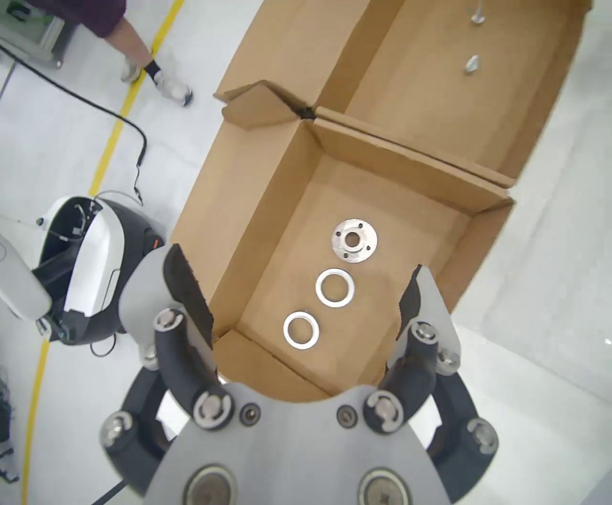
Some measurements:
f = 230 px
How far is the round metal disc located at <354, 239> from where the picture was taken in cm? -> 28.9
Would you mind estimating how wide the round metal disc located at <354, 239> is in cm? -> 5.6
